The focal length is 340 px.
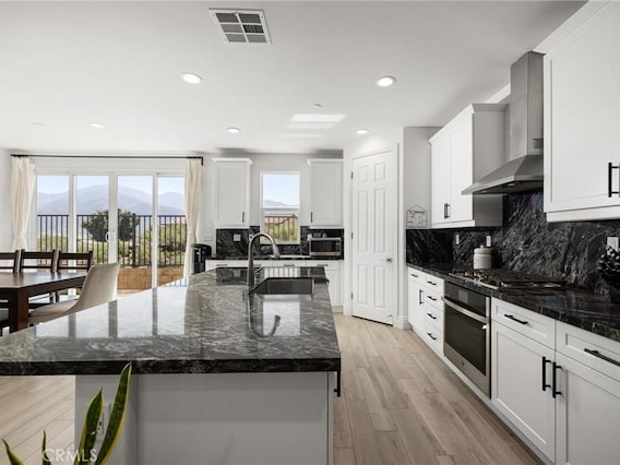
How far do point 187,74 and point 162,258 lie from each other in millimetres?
3850

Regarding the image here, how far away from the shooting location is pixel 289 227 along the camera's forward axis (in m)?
5.97

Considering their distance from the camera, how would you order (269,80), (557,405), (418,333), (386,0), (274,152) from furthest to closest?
(274,152)
(418,333)
(269,80)
(386,0)
(557,405)

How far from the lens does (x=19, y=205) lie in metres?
5.92

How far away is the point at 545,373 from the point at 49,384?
11.7 feet

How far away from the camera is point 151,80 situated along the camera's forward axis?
3.13m

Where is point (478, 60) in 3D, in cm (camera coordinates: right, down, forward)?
(135, -138, 266)

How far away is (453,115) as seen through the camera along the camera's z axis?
3.94 meters

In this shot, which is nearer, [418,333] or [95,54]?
[95,54]

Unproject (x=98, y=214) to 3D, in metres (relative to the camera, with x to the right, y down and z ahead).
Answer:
(-3.67, -0.31, 6.08)

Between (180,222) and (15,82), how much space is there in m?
3.07

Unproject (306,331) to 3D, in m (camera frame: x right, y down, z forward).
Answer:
(-0.01, 0.31, 1.06)

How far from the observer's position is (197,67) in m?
2.87

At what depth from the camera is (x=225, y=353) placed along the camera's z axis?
0.87m

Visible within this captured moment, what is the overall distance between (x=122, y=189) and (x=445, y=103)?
5.39 metres

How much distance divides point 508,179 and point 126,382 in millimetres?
2462

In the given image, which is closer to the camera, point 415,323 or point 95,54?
point 95,54

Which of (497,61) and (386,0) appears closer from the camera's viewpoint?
(386,0)

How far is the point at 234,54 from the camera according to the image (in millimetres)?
2649

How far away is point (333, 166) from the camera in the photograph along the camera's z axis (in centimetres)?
547

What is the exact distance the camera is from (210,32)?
2372mm

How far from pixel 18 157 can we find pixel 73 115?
2.82 metres

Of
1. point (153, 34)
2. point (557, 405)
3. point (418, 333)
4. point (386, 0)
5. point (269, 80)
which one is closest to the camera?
point (557, 405)
